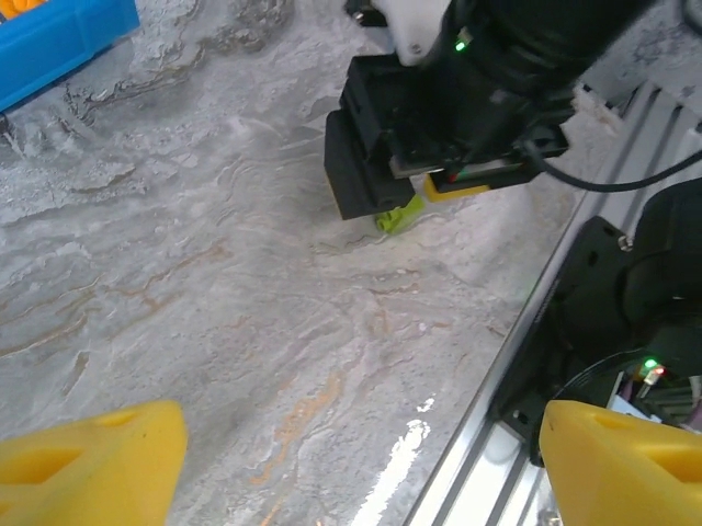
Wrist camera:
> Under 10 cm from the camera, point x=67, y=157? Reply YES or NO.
NO
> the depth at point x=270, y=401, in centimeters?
about 25.1 cm
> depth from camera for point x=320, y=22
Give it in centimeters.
about 37.1 cm
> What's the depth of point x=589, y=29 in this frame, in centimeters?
about 13.6 cm
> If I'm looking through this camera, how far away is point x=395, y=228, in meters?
about 0.312 m
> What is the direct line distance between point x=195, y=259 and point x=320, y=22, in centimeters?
about 24.0 cm
